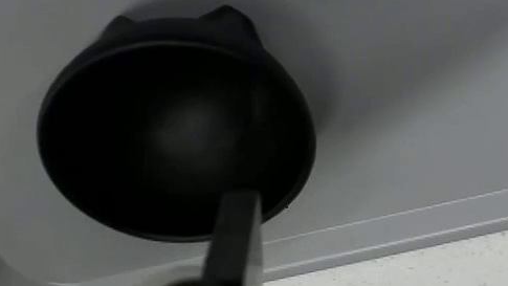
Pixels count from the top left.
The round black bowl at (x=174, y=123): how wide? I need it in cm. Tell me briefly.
Measured across, the round black bowl at (x=174, y=123) comes to 11.8 cm.
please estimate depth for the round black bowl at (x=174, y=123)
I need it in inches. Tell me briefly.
The camera is separated from the round black bowl at (x=174, y=123) by 14.1 in.
